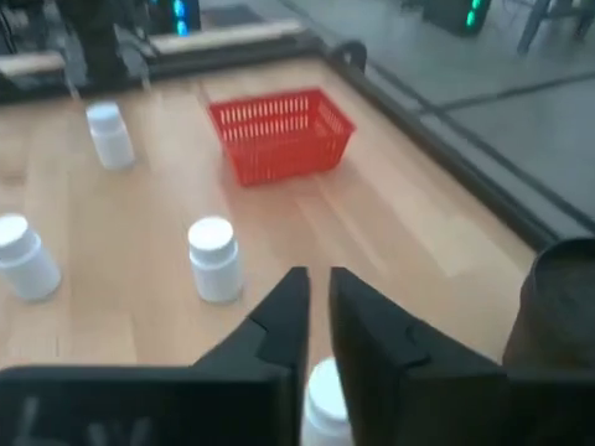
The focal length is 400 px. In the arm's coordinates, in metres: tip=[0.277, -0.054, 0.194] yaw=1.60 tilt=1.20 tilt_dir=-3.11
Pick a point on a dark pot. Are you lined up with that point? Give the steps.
Dark pot: pixel (591, 279)
Going straight down, the gripper lands: below the image
Gap right in the image ≈ 0.198 m
Gap up in the image ≈ 0.107 m
Image right, in the arm's axes = (cos(yaw), sin(yaw)) = (cos(1.60), sin(1.60)) = (-0.029, 1.000)
Image up, in the arm's axes = (-sin(yaw), cos(yaw)) = (-1.000, -0.029)
Move = gap right × image right + gap up × image up = 0.198 × (-0.029, 1.000) + 0.107 × (-1.000, -0.029) = (-0.113, 0.195) m
New position = tip + move = (0.277, -0.054) + (-0.113, 0.195) = (0.164, 0.141) m
Distance to move = √((-0.113)² + 0.195²) = 0.225 m
Lined up (within 0.02 m)? 0.225 ≥ 0.02, so no
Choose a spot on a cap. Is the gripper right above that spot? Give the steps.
Cap: pixel (211, 233)
Going straight down, the gripper lands: below the image
Gap right in the image ≈ -0.066 m
Gap up in the image ≈ 0.167 m
Image right, in the arm's axes = (cos(yaw), sin(yaw)) = (cos(1.60), sin(1.60)) = (-0.029, 1.000)
Image up, in the arm's axes = (-sin(yaw), cos(yaw)) = (-1.000, -0.029)
Move = gap right × image right + gap up × image up = -0.066 × (-0.029, 1.000) + 0.167 × (-1.000, -0.029) = (-0.165, -0.071) m
New position = tip + move = (0.277, -0.054) + (-0.165, -0.071) = (0.112, -0.125) m
Distance to move = √((-0.165)² + (-0.071)²) = 0.180 m
Lined up (within 0.02 m)? 0.180 ≥ 0.02, so no
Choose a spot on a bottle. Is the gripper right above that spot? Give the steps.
Bottle: pixel (19, 255)
Going straight down, the gripper lands: below the image
Gap right in the image ≈ -0.223 m
Gap up in the image ≈ 0.156 m
Image right, in the arm's axes = (cos(yaw), sin(yaw)) = (cos(1.60), sin(1.60)) = (-0.029, 1.000)
Image up, in the arm's axes = (-sin(yaw), cos(yaw)) = (-1.000, -0.029)
Move = gap right × image right + gap up × image up = -0.223 × (-0.029, 1.000) + 0.156 × (-1.000, -0.029) = (-0.150, -0.228) m
New position = tip + move = (0.277, -0.054) + (-0.150, -0.228) = (0.127, -0.282) m
Distance to move = √((-0.150)² + (-0.228)²) = 0.273 m
Lined up (within 0.02 m)? 0.273 ≥ 0.02, so no
